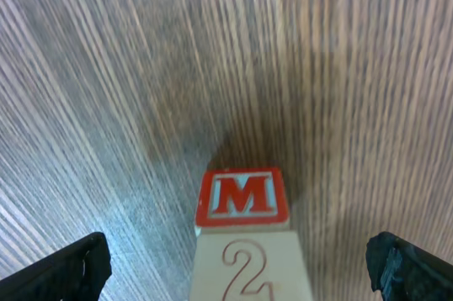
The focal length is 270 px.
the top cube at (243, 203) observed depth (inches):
4
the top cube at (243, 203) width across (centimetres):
3
